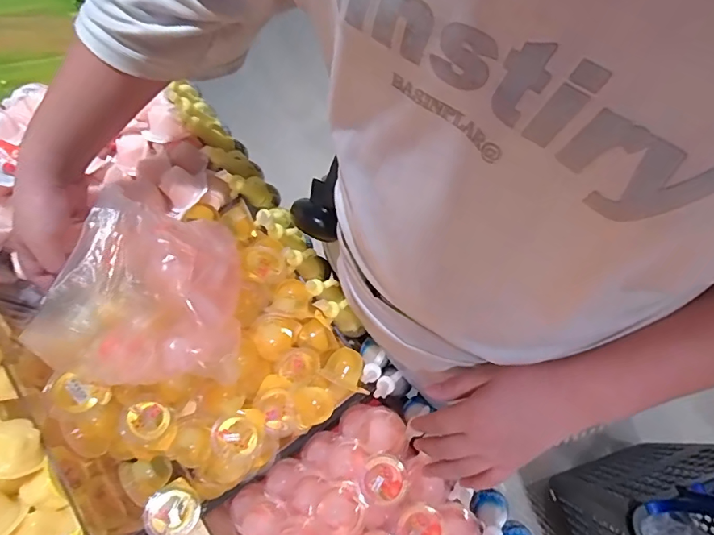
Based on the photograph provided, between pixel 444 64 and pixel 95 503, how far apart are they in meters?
0.51

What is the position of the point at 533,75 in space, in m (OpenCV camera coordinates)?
(0.076, -0.083, 0.191)

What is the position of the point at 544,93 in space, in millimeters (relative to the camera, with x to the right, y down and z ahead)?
(81, -75, 191)

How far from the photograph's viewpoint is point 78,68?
0.44 metres

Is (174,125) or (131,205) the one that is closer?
(131,205)

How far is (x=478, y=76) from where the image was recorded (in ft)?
0.70

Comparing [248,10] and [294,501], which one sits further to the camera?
[294,501]

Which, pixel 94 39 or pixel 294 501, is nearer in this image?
pixel 94 39

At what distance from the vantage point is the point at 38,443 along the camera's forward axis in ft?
1.41

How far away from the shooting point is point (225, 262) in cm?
47.5

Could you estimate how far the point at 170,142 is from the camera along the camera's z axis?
59.5cm

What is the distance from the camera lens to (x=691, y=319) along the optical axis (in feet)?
1.13

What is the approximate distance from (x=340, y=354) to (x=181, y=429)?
195 millimetres

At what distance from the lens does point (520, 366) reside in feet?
1.26

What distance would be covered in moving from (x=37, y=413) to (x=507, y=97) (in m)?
0.52

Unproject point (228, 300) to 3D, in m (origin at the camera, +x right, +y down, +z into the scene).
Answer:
(-0.129, 0.034, 0.463)

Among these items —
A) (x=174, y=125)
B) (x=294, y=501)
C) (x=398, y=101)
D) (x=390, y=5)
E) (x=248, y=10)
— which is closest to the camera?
(x=390, y=5)

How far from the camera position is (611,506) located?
1032mm

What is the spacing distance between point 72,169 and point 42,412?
0.816ft

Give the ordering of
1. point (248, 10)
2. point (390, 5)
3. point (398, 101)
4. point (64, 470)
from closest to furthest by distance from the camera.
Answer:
point (390, 5) → point (398, 101) → point (248, 10) → point (64, 470)

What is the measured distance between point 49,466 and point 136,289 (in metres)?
0.18

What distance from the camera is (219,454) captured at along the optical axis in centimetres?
49.5

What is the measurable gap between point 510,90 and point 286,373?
16.14 inches
